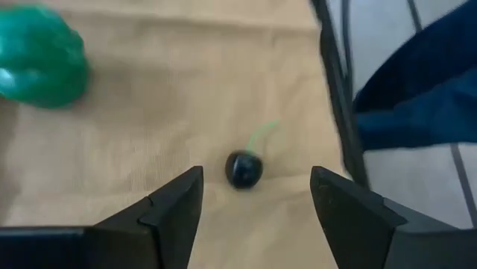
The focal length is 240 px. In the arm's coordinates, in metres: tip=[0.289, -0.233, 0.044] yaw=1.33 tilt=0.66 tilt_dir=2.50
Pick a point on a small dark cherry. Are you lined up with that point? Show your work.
Small dark cherry: pixel (244, 169)
Spot straight below the gripper: (236, 184)
Error right in the picture: about 0.003 m
Error up in the picture: about 0.008 m
Picture right, in the arm's axes = (cos(yaw), sin(yaw)) = (cos(1.33), sin(1.33)) = (0.238, 0.971)
Picture up, in the arm's axes = (-sin(yaw), cos(yaw)) = (-0.971, 0.238)
Move = error right * picture right + error up * picture up = 0.003 * (0.238, 0.971) + 0.008 * (-0.971, 0.238) = (-0.007, 0.005) m
Goal = tip + move = (0.289, -0.233) + (-0.007, 0.005) = (0.282, -0.228) m
Distance to move = sqrt((-0.007)^2 + 0.005^2) = 0.009 m
Lined up (within 0.02 m)? 0.009 < 0.02, so yes
